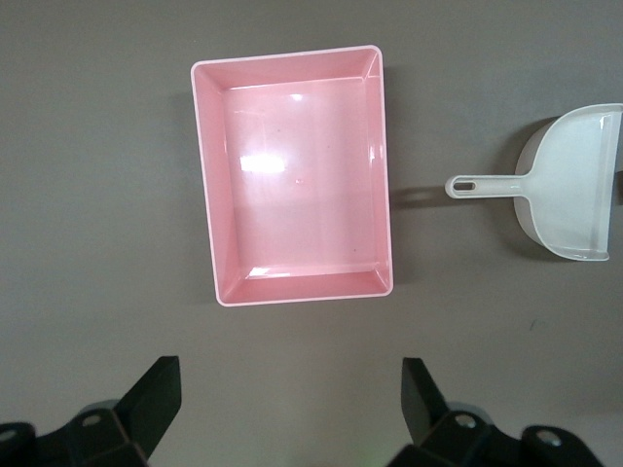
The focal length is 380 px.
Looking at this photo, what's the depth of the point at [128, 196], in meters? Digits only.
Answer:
0.600
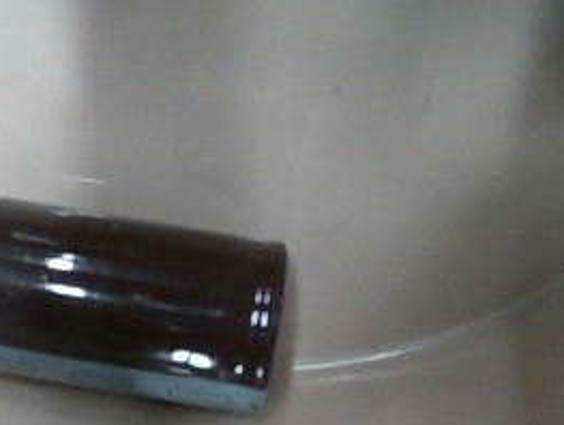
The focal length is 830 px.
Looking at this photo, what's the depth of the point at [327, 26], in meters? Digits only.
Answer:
0.179
